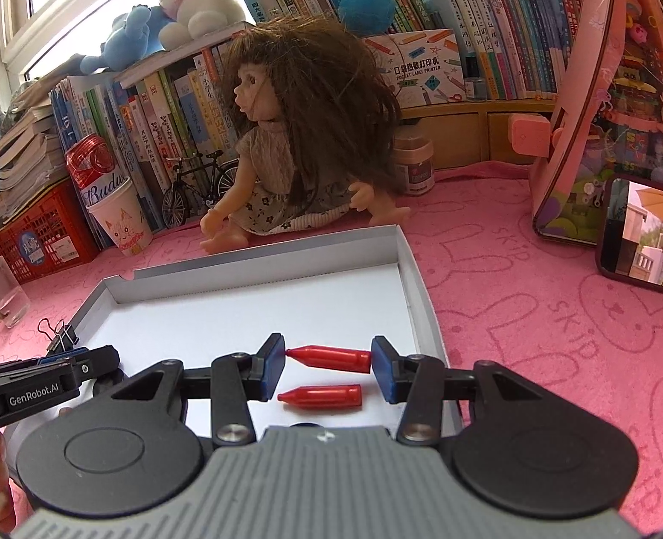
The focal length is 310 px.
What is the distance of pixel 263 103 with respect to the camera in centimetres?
26.5

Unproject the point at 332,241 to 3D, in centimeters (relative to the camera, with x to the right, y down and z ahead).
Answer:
(0.1, -2.2, 24.3)

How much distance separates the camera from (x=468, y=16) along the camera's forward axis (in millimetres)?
271

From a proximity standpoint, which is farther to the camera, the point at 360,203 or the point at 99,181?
the point at 99,181

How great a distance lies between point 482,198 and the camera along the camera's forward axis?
30.8 centimetres

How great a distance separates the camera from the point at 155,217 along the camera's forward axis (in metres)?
0.431

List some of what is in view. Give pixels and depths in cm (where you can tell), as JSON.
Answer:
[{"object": "phone", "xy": [638, 232]}, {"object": "red cone-tipped cap", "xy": [328, 358], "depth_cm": 16.0}]

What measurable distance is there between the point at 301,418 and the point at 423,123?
0.337 m

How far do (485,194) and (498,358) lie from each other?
0.216 meters

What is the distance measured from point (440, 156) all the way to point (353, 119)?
0.516 ft

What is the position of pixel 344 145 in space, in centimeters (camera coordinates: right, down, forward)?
(1.1, -11.0, 26.9)

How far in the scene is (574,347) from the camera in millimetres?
147

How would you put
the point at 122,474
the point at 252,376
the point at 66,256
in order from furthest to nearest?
the point at 66,256
the point at 252,376
the point at 122,474

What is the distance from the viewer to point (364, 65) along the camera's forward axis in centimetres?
23.5

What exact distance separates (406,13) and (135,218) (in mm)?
464

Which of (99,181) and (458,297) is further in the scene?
(99,181)

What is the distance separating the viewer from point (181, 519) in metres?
0.032

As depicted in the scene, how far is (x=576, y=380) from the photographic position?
0.426ft
